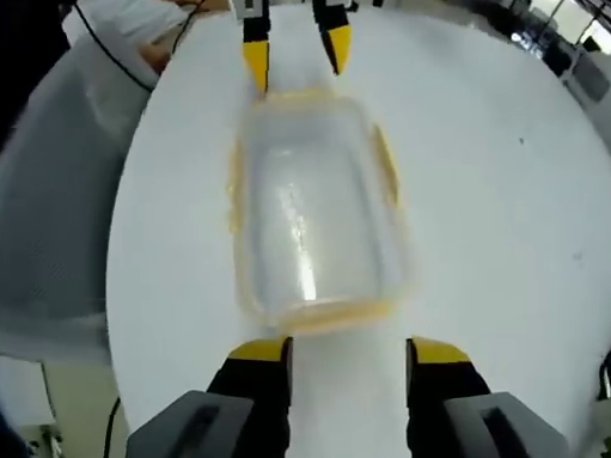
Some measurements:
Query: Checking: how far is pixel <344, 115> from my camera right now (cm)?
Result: Somewhere near 27.7 centimetres.
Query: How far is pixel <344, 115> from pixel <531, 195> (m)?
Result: The distance is about 0.273 metres.
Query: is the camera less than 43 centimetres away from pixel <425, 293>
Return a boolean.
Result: true
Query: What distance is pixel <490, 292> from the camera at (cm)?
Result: Around 19.6 centimetres.
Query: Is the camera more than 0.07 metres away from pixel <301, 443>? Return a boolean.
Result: true
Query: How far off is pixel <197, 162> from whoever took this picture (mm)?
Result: 256 millimetres from the camera.
